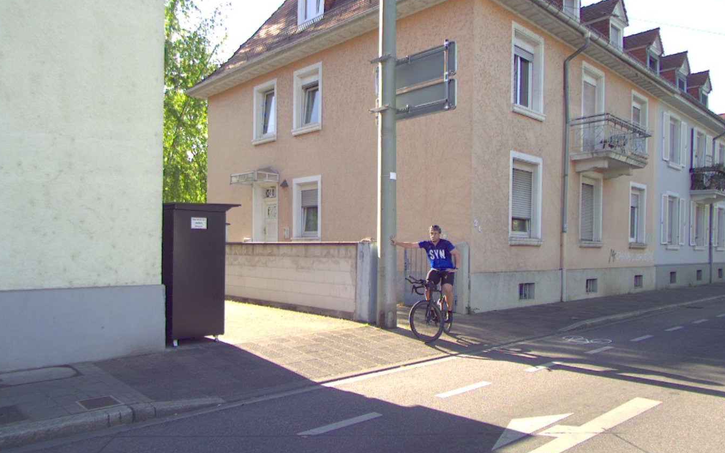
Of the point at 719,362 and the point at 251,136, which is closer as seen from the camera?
the point at 719,362

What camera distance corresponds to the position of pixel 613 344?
9.27 m

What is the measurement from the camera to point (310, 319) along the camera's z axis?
32.2ft

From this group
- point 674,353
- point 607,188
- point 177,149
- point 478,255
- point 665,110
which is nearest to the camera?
point 674,353

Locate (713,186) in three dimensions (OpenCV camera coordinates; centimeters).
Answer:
(1492, -159, 2514)

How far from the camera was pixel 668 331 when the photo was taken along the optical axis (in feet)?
36.1

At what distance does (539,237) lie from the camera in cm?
1461

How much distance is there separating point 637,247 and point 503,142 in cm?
963

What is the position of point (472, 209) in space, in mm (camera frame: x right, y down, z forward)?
(2460, -365, 12626)

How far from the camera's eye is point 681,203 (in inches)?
956

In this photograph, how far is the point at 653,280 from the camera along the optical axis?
21.4m

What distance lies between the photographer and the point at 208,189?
20435 mm

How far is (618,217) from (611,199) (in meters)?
0.88

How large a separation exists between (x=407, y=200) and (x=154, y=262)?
315 inches

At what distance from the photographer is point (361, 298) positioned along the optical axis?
10.1 m

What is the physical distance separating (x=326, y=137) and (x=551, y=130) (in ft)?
20.3

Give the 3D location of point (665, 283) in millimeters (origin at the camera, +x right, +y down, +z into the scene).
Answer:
(11599, 2182, 22283)

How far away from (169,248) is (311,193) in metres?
9.45

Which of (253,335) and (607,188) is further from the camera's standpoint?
(607,188)

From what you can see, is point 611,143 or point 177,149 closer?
point 611,143

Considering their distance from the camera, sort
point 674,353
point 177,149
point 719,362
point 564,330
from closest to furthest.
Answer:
point 719,362 < point 674,353 < point 564,330 < point 177,149

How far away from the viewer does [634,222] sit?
65.7 feet

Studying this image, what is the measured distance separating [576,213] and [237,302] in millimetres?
10256
